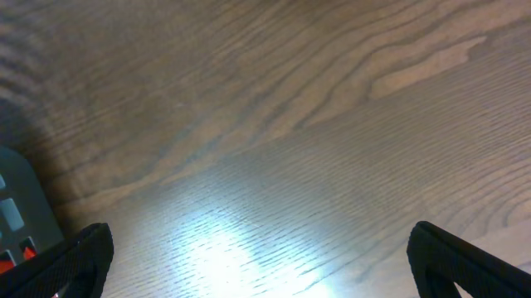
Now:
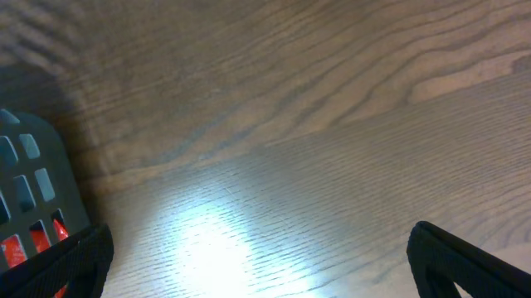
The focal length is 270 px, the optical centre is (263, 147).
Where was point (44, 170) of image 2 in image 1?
[10, 200]
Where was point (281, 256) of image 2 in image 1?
[261, 263]
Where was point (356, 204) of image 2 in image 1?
[329, 205]
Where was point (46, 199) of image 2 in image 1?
[13, 229]
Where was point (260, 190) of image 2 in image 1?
[232, 200]
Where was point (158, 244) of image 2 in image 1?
[137, 262]
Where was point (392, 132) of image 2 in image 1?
[356, 130]
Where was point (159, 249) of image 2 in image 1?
[139, 267]
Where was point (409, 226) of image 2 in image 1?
[386, 222]
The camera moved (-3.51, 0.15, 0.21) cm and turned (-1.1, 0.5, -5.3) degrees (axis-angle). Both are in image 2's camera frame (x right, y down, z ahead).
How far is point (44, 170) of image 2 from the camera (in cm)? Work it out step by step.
Same point in image 1: (10, 200)
Lens distortion: small
With the camera's turn undone = (10, 200) rotated by (1.1, -0.5, 5.3) degrees = (3, 171)
Shift in x = 3 - 44 = -41 px
Pixels from centre = 3 - 263 = -260 px
Depth = (focal length * move right - pixels from centre * move ahead) / shift = (270 * (-3.51) - (-260) * 0.21) / (-41) = (-947.7 - (-54.6)) / (-41) = -893.1 / (-41) = 21.8 cm
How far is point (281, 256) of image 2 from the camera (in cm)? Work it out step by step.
Same point in image 1: (261, 263)
Lens distortion: small
With the camera's turn undone = (261, 263) rotated by (1.1, -0.5, 5.3) degrees = (248, 256)
Shift in x = 248 - 281 = -33 px
Pixels from centre = 248 - 263 = -15 px
Depth = (focal length * move right - pixels from centre * move ahead) / shift = (270 * (-3.51) - (-15) * 0.21) / (-33) = (-947.7 - (-3.15)) / (-33) = -944.55 / (-33) = 28.6 cm
